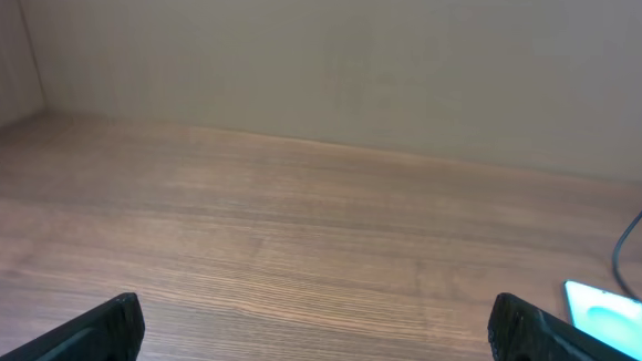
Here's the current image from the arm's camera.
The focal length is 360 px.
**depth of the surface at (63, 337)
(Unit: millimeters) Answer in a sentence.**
From where the picture was taken, the surface at (63, 337) is about 67 mm away.

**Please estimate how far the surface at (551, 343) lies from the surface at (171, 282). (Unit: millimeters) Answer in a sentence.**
Measured point to point, the surface at (551, 343) and the surface at (171, 282) are 316 mm apart.

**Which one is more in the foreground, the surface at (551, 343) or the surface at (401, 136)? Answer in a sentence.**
Out of the surface at (551, 343) and the surface at (401, 136), closest to the camera is the surface at (551, 343).

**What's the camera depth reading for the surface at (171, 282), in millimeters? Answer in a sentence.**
Judging by eye, the surface at (171, 282) is 322 mm from the camera.

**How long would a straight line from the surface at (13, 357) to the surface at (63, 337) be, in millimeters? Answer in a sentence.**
A string stretched from the surface at (13, 357) to the surface at (63, 337) would measure 8 mm.

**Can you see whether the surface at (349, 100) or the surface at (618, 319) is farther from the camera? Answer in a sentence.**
Comparing the surface at (349, 100) with the surface at (618, 319), the object at greater depth is the surface at (349, 100).

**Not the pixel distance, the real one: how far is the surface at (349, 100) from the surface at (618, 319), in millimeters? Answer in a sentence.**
Between the surface at (349, 100) and the surface at (618, 319), the distance is 444 mm.

